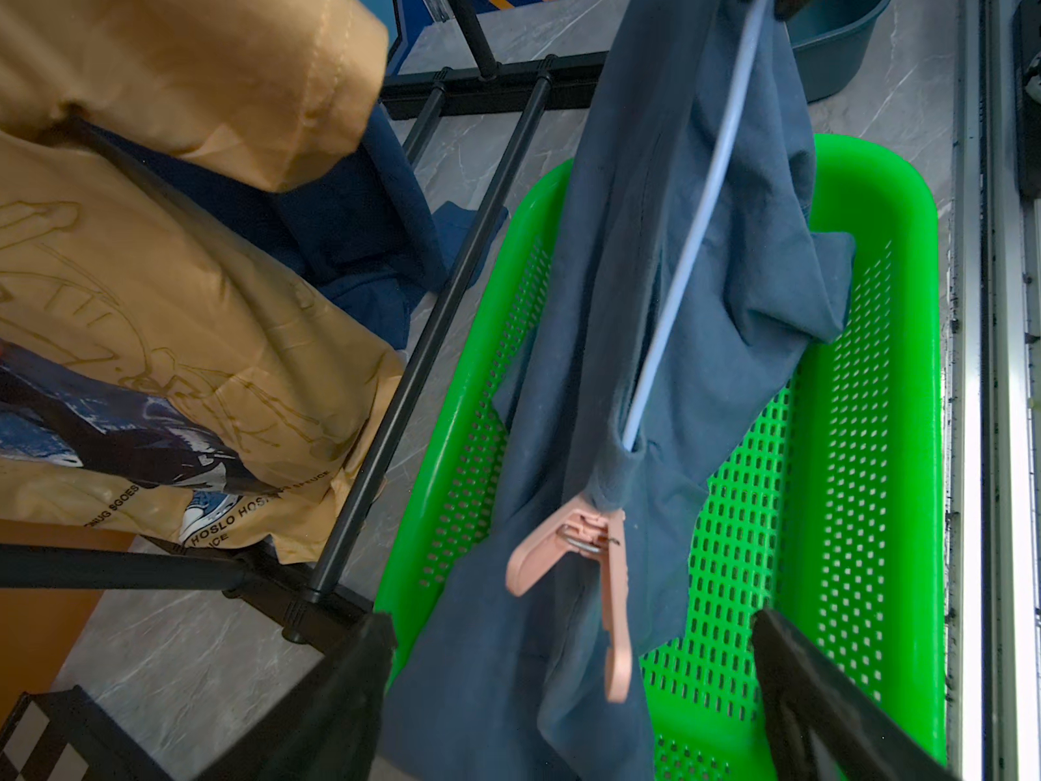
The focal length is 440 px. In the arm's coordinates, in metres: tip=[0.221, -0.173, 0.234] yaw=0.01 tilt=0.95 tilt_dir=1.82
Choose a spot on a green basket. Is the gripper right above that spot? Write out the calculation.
Green basket: pixel (818, 530)
Going straight down, the gripper lands at: (682, 614)
Gap right in the image ≈ 0.086 m
Gap up in the image ≈ 0.043 m
Image right, in the arm's axes = (cos(yaw), sin(yaw)) = (cos(0.01), sin(0.01)) = (1.000, 0.010)
Image up, in the arm's axes = (-sin(yaw), cos(yaw)) = (-0.010, 1.000)
Move = gap right * image right + gap up * image up = 0.086 * (1.000, 0.010) + 0.043 * (-0.010, 1.000) = (0.086, 0.044) m
Goal = tip + move = (0.221, -0.173) + (0.086, 0.044) = (0.307, -0.129) m
Distance to move = sqrt(0.086^2 + 0.044^2) = 0.097 m
Lined up (within 0.02 m)? 0.097 >= 0.02, so no
